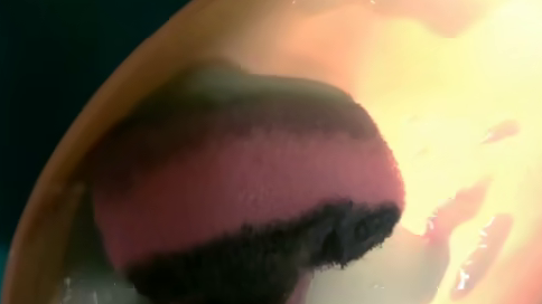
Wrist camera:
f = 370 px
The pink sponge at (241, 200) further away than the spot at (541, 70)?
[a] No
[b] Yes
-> [a]
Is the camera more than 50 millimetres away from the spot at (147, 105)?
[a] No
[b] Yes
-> [b]
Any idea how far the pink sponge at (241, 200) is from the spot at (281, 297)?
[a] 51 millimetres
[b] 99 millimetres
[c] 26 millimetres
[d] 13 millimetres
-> [c]
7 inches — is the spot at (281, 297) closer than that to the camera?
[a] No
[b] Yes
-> [b]
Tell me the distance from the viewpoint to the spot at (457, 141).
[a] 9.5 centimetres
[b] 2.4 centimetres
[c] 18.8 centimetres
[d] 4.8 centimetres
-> [a]
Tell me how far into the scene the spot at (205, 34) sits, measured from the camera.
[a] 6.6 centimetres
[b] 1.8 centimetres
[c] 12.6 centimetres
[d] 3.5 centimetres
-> [a]
